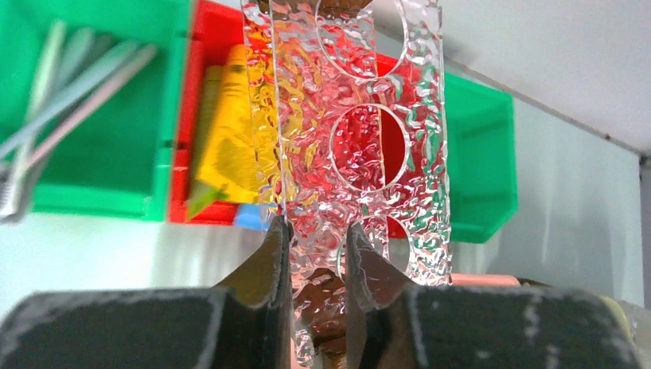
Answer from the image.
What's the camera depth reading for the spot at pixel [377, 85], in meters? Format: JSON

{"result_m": 0.137}

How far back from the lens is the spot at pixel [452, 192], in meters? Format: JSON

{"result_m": 0.453}

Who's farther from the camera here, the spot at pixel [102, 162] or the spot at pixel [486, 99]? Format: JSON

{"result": "spot at pixel [486, 99]"}

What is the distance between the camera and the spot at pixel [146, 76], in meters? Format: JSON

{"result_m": 0.325}

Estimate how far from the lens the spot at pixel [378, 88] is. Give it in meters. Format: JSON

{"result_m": 0.137}

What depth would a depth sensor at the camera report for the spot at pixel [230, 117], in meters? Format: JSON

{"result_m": 0.273}

